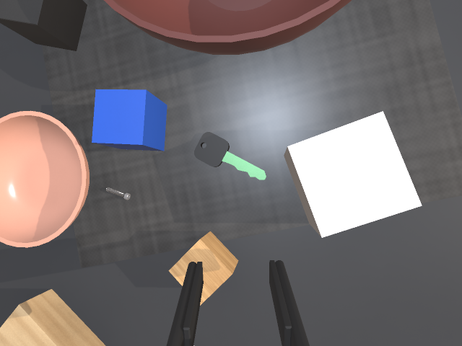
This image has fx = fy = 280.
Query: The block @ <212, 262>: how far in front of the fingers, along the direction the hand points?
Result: 0.9 inches
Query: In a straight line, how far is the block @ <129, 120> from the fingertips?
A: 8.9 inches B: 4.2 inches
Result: B
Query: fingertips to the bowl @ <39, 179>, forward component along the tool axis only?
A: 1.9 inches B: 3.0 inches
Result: B
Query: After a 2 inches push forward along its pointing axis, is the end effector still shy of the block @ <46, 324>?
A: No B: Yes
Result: A
